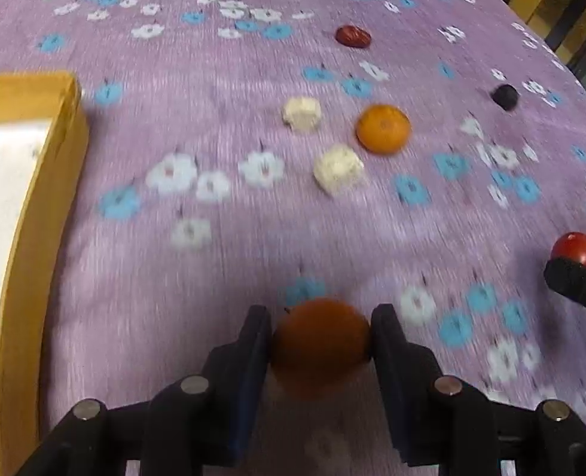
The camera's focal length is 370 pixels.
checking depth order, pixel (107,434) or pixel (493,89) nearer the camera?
pixel (107,434)
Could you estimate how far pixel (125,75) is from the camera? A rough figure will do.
0.21 m
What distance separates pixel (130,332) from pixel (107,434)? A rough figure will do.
0.08 m
